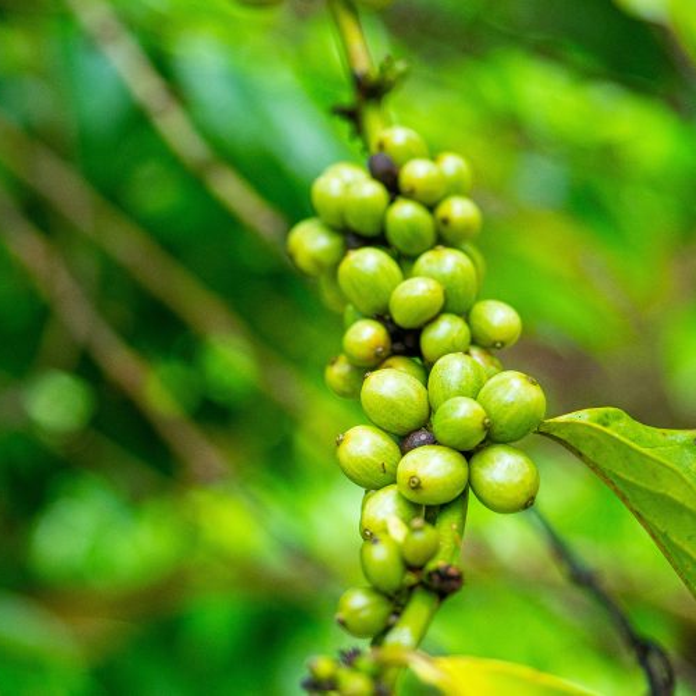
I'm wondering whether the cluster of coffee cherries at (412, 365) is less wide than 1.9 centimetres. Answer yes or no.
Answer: no
